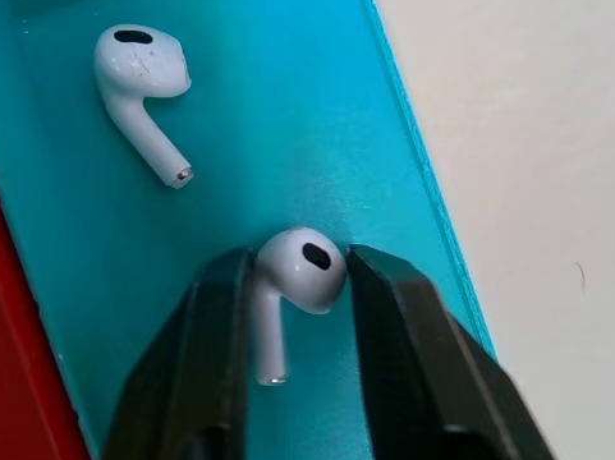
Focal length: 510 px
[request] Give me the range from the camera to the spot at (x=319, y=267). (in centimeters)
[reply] around 9.6 cm
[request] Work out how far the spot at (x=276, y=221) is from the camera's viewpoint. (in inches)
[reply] around 4.4 in
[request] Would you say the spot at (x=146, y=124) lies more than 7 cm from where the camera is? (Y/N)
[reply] Y
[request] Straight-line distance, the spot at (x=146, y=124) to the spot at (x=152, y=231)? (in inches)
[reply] around 0.9 in
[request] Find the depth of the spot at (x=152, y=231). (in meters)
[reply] around 0.108 m
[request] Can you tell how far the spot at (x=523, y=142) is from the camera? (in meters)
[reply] around 0.120 m
